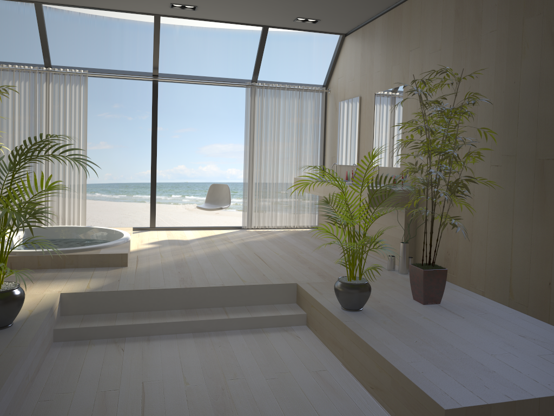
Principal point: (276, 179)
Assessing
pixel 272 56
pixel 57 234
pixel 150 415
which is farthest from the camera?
pixel 272 56

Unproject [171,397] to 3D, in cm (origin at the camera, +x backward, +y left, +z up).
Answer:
(-258, 57, -118)

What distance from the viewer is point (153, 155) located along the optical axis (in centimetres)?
656

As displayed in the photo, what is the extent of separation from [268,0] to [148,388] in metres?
4.06

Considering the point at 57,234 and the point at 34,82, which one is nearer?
the point at 57,234

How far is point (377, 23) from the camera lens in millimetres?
5612

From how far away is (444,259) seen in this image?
429 centimetres

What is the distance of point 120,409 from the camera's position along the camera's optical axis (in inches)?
96.6

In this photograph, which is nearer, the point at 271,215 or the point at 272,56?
the point at 271,215

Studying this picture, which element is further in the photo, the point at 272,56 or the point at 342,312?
the point at 272,56

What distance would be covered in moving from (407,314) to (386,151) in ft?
8.02

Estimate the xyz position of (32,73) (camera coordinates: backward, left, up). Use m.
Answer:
(-6.05, 3.08, 1.33)

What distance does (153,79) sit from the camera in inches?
252

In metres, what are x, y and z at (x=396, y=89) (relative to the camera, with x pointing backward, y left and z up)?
(-5.18, -1.29, 0.97)

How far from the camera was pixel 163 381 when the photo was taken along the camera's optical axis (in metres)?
2.77

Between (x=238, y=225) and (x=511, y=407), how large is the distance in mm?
15235

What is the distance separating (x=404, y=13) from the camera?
5.02m

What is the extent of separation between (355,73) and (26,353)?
4.92 meters

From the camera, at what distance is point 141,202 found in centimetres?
1647

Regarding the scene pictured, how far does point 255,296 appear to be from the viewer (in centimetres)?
393

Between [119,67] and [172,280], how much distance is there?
13586 millimetres

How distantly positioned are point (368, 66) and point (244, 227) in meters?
2.78

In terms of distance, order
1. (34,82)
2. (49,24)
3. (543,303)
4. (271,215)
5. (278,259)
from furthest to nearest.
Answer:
(49,24)
(271,215)
(34,82)
(278,259)
(543,303)
